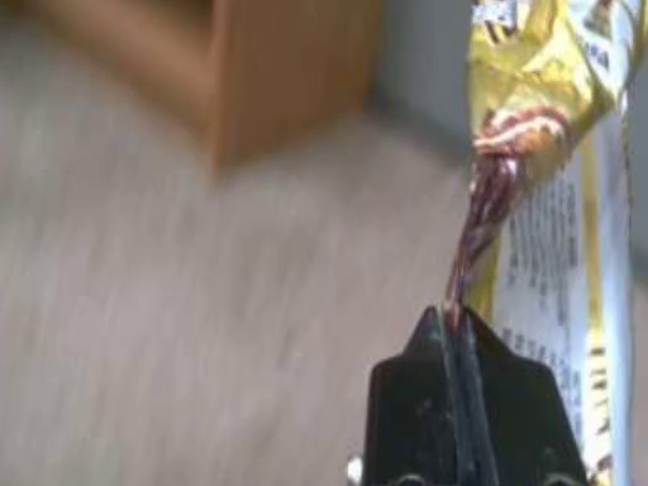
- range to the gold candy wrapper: 13.5 cm
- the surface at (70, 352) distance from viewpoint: 46.5 cm
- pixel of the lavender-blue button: lavender-blue button not found
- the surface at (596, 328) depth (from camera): 13.6 cm
